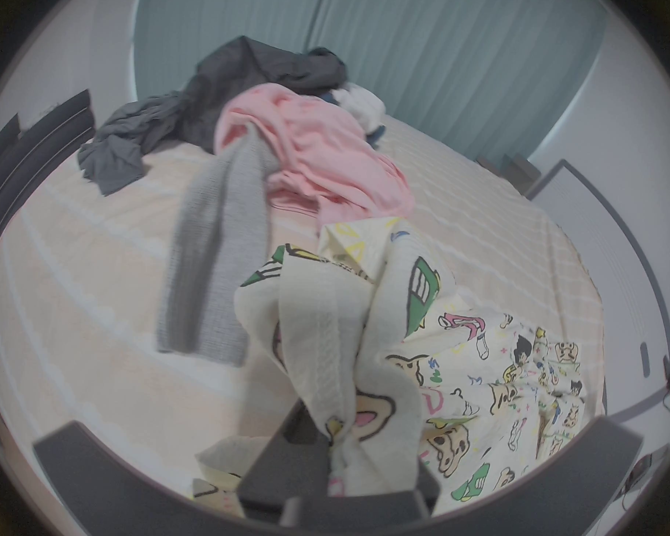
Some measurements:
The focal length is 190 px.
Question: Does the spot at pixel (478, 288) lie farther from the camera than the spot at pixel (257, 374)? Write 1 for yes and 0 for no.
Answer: 1

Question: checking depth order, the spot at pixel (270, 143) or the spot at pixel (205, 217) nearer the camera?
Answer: the spot at pixel (205, 217)

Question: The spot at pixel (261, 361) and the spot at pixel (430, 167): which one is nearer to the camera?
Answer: the spot at pixel (261, 361)

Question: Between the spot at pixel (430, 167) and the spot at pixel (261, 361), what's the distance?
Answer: 59.8 centimeters

